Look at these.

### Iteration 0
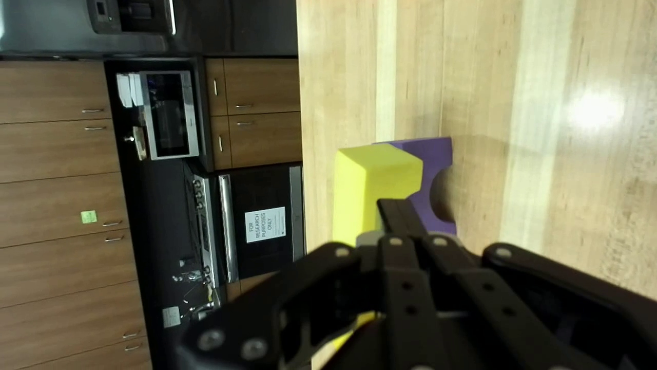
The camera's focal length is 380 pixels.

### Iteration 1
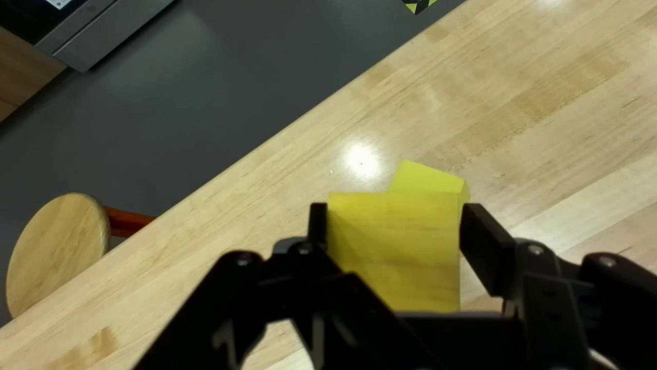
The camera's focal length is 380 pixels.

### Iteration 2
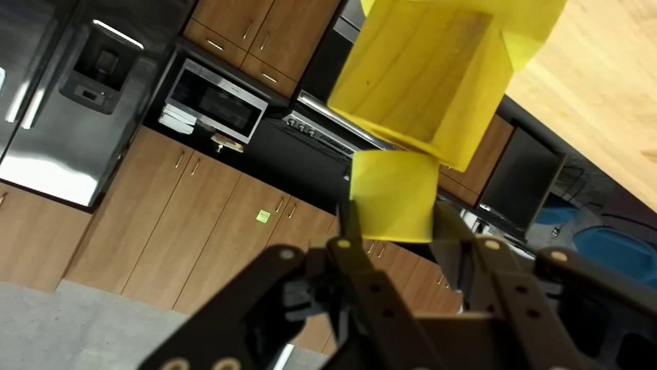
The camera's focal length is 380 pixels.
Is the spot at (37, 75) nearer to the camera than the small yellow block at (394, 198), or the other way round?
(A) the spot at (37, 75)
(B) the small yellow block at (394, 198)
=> B
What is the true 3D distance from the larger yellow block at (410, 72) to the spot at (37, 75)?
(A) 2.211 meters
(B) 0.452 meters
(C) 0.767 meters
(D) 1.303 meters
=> A
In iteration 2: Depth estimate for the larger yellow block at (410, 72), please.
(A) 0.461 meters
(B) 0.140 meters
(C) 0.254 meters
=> B
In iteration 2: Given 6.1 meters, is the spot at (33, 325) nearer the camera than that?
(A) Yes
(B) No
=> A
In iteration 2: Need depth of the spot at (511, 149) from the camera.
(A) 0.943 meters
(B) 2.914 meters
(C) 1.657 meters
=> B
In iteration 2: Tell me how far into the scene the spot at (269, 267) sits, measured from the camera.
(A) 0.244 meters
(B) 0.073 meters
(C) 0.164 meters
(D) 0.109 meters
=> D
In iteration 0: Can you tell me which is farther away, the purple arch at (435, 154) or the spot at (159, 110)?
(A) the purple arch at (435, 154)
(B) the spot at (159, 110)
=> B
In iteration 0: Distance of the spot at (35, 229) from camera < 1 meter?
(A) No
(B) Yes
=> A
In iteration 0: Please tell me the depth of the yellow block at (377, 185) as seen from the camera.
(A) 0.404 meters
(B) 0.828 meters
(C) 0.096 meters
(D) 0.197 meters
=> D
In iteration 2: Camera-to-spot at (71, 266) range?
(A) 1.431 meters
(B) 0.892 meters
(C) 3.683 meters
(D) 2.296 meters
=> D
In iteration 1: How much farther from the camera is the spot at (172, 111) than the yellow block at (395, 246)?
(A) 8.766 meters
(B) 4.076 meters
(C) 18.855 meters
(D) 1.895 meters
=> D
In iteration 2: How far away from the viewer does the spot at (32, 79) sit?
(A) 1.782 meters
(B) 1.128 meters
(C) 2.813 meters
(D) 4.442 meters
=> A
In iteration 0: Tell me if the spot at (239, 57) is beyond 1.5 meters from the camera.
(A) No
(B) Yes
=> B
